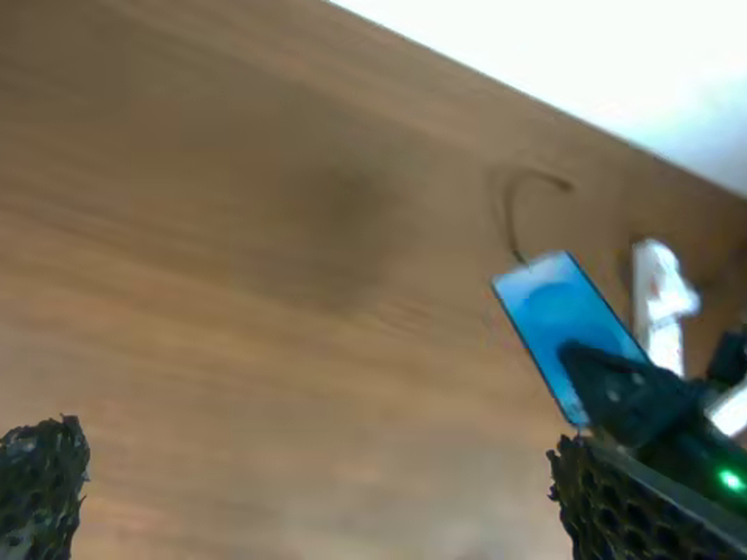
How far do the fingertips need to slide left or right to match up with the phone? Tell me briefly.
Should be 187 mm right.
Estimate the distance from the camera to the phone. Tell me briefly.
About 413 mm from the camera.
